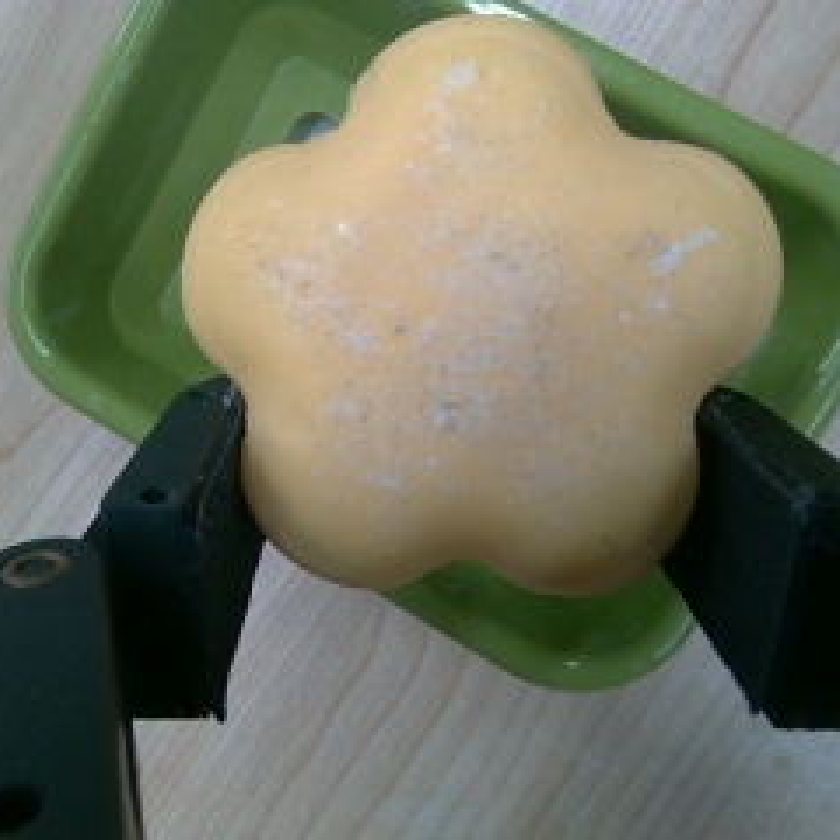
Right or left: which direction should I push the green soap dish at (225, 71) to close its gap with the photo's centre line?

right

The green soap dish at (225, 71) lands on which side, right or left, if the image is flipped side-to-side?

right

